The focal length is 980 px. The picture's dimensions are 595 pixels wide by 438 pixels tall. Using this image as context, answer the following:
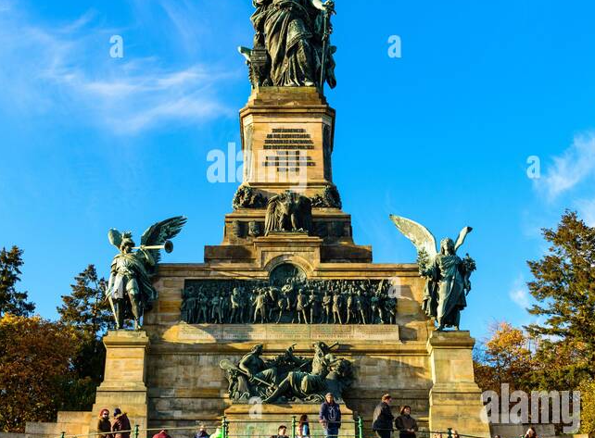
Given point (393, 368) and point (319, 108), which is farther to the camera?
point (319, 108)

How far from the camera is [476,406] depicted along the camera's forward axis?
1058 inches

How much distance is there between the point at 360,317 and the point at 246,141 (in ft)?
30.5

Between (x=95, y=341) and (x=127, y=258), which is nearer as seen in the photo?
(x=127, y=258)

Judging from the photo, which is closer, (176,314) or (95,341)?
(176,314)

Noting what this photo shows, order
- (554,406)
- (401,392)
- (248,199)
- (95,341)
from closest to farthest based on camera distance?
1. (401,392)
2. (248,199)
3. (554,406)
4. (95,341)

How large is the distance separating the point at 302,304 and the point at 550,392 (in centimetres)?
1693

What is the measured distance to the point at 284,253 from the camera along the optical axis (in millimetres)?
29864

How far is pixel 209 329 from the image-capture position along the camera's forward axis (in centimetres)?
2804

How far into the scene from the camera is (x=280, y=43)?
36169 mm

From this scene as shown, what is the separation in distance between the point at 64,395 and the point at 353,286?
21.3 meters

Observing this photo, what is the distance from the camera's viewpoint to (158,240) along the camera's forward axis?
29839 millimetres

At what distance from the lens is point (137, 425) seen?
86.1 ft

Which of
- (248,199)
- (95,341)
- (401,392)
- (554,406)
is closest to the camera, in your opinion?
(401,392)

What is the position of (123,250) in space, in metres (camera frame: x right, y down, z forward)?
(-5.16, 0.93, 28.80)

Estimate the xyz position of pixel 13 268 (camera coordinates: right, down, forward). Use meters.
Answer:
(-16.04, 2.77, 54.59)

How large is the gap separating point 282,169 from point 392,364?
899 centimetres

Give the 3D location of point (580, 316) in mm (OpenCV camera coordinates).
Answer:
(14203, 4884, 49776)

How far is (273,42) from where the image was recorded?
3631cm

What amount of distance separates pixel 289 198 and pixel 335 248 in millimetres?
2159

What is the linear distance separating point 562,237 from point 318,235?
25996 millimetres

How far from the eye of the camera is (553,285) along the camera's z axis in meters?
51.9

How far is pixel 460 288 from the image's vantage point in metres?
28.1
